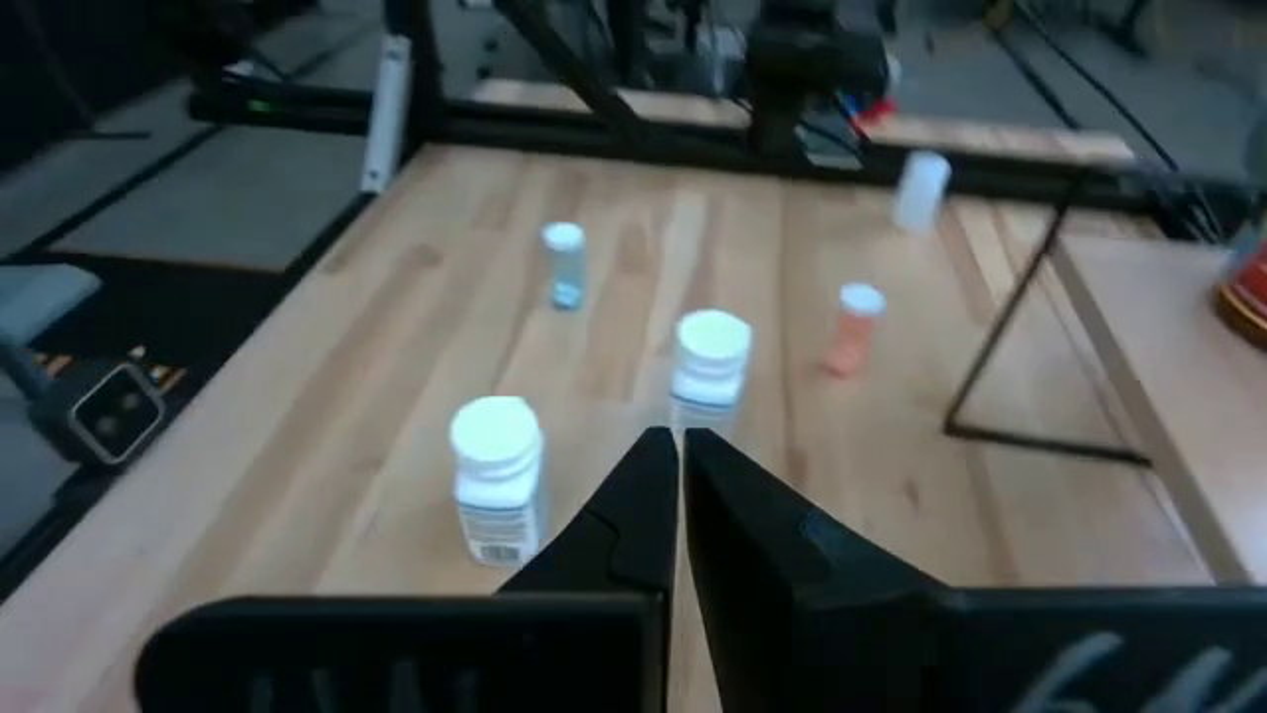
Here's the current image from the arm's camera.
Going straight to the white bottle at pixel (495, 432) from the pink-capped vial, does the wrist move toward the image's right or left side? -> Left.
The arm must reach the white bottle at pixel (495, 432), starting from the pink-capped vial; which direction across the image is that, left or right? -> Left.
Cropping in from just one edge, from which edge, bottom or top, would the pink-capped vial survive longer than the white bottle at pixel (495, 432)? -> Bottom.
